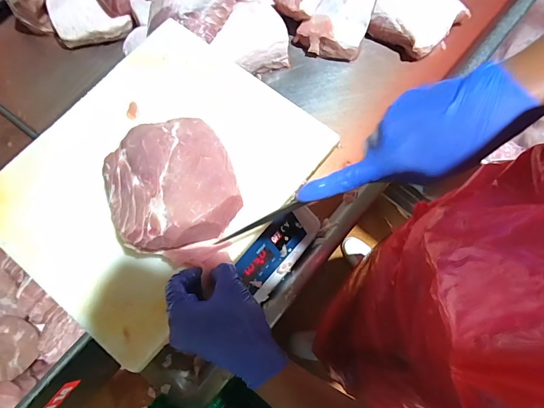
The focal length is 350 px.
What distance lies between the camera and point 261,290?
0.533 meters

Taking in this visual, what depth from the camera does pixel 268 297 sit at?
21.18 inches

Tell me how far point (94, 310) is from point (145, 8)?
55.9 centimetres

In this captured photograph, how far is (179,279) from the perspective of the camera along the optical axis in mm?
360

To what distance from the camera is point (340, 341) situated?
0.664 meters

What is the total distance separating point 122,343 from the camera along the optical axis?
0.384 metres

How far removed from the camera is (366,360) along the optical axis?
0.484 m

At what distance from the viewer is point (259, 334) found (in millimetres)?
307

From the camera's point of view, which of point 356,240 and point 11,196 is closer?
point 11,196

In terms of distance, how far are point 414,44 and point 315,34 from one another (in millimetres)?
188

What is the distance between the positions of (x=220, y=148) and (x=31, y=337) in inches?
30.78

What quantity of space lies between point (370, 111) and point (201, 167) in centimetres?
40.6

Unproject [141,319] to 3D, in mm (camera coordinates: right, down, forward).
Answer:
(-147, 132, 395)

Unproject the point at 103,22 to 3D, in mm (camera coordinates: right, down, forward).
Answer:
(-314, -336, 703)

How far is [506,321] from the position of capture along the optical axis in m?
0.149

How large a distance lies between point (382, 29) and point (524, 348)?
696 millimetres

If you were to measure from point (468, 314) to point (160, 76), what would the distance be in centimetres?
47.5

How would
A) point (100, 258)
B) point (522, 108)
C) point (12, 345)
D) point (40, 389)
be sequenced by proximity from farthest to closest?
point (12, 345) → point (40, 389) → point (100, 258) → point (522, 108)

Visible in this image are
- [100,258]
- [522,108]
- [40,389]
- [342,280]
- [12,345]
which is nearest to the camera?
[522,108]

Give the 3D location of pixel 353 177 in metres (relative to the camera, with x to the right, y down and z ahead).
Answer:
(0.074, -0.023, 0.316)

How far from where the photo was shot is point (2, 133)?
26.82 inches

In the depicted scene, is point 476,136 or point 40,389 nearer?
point 476,136

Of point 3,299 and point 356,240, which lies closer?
point 3,299
